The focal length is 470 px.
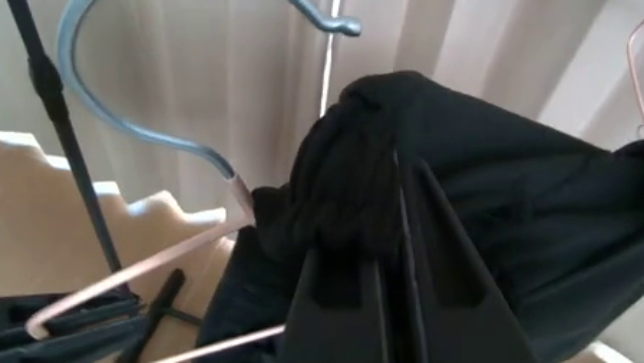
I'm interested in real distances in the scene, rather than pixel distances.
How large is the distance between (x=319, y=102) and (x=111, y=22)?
441 millimetres

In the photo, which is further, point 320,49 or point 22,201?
point 22,201

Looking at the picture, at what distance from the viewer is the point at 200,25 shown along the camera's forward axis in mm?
874

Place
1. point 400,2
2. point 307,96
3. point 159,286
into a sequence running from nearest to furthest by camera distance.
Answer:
1. point 400,2
2. point 307,96
3. point 159,286

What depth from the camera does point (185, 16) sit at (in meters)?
0.867

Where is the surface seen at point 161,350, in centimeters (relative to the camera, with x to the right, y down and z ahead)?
(-41.7, 44.1, 121.0)

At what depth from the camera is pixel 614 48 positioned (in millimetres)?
675

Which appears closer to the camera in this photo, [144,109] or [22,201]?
[144,109]

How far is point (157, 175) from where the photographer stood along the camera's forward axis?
1269 mm

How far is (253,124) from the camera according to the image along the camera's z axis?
1.040 metres

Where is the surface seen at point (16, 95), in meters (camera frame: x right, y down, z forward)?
(-0.802, -0.226, 1.237)

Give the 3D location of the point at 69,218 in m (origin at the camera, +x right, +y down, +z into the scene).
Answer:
(-0.784, 0.116, 1.460)

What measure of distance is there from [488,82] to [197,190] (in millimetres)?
811

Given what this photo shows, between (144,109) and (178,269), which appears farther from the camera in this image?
(178,269)

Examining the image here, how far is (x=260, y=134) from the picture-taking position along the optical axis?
3.467 feet

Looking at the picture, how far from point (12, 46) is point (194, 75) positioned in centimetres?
47.5

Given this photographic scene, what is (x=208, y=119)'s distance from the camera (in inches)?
41.60

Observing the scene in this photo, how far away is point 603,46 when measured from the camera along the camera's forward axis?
678 mm

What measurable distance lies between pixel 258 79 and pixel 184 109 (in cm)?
22.2

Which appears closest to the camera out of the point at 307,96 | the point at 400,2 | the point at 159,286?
the point at 400,2

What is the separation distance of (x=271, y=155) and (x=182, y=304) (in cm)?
53.8

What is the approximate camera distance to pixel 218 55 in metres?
0.917

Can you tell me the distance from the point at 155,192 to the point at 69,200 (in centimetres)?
37.8
